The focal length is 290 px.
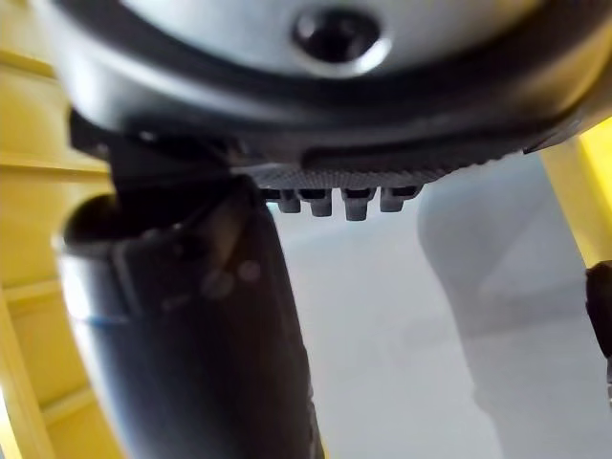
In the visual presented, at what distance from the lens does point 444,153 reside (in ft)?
0.19

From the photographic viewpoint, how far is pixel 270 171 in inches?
2.59

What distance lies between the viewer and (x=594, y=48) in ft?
0.16

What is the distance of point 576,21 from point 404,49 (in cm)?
2.8

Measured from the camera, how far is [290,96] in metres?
0.05

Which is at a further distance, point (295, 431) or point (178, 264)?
point (295, 431)

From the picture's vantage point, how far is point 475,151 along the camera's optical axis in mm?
58

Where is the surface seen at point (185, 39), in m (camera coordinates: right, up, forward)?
(-0.021, 0.032, 0.047)

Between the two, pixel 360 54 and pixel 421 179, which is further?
pixel 421 179

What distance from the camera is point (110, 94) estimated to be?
5.2 cm

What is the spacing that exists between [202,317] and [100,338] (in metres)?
0.02

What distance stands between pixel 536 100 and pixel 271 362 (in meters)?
0.07

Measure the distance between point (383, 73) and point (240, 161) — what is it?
32 millimetres

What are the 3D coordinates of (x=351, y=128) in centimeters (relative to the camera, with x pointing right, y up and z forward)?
(0.7, 2.0, 5.5)

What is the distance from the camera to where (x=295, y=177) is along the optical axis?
0.231 feet

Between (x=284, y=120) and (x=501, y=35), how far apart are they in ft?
0.13

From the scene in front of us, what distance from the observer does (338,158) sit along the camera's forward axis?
6.1 cm

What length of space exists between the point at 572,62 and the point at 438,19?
2.6 centimetres

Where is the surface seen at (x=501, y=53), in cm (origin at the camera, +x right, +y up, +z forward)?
(3.2, 3.0, 4.8)

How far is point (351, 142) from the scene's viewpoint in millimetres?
57
